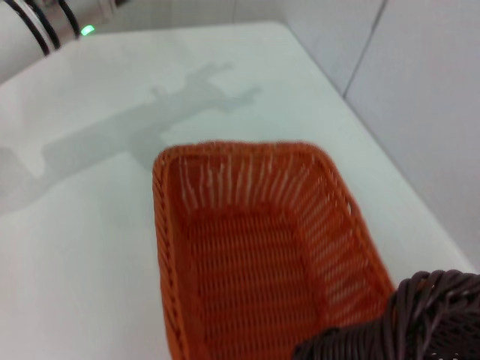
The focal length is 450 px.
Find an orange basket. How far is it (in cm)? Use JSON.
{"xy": [268, 260], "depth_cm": 50.7}
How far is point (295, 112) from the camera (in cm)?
69.3
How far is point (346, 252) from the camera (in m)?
0.476
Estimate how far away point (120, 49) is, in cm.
69.9
